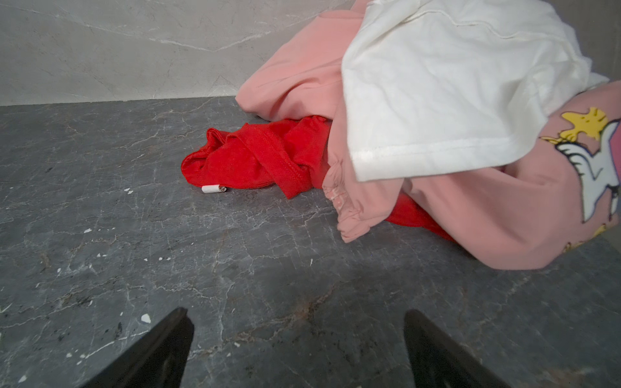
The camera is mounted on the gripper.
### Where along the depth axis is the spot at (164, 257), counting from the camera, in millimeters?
196 millimeters

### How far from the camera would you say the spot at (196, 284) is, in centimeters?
17.9 centimeters

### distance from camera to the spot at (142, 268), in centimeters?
19.0 centimeters

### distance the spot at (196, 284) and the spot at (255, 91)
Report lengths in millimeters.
221 millimeters

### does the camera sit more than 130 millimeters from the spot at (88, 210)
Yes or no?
yes

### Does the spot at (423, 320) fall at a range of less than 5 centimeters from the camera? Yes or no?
no

